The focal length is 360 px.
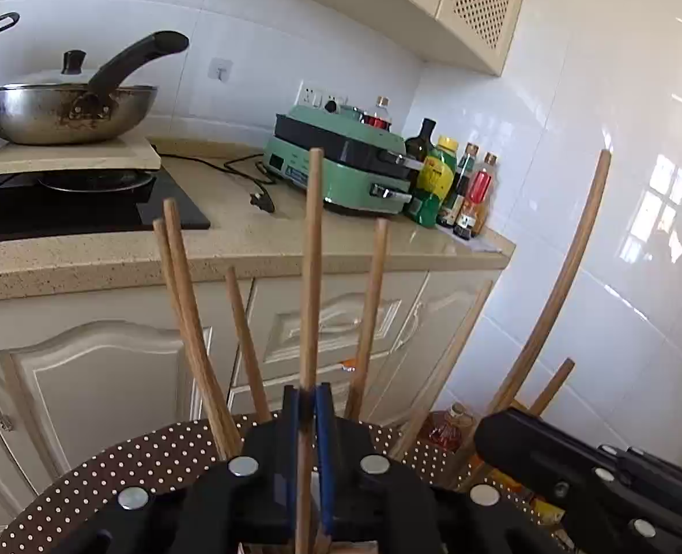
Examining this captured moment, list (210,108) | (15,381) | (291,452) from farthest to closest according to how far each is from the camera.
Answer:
(210,108) > (15,381) > (291,452)

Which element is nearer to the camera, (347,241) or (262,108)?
(347,241)

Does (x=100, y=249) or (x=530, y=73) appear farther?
(x=530, y=73)

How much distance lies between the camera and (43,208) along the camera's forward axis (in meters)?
0.346

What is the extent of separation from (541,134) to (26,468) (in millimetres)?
1425

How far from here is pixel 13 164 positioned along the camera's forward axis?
0.916ft

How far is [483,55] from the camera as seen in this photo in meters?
0.841

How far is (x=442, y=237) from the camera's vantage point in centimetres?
85.6

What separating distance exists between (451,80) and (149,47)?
1.121 meters

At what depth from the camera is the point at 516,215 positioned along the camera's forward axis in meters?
0.965

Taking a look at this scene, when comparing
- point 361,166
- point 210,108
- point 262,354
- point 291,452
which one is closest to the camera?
point 291,452

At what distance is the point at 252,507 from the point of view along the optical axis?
0.063m

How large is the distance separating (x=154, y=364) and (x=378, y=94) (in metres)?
1.069

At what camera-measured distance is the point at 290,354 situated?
0.600 m

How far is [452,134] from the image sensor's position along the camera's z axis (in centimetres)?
109.6

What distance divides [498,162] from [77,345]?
112.7 cm

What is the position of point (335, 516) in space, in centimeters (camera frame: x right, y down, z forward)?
(0.0, 4.9, 6.2)

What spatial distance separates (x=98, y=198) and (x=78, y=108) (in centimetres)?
14.8

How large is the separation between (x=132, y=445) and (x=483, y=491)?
28.5 cm

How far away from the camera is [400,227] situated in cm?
78.2

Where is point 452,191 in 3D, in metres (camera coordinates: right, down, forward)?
(0.313, -0.239, 0.939)

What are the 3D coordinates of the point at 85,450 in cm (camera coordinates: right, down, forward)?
(-40.7, 27.5, 41.2)
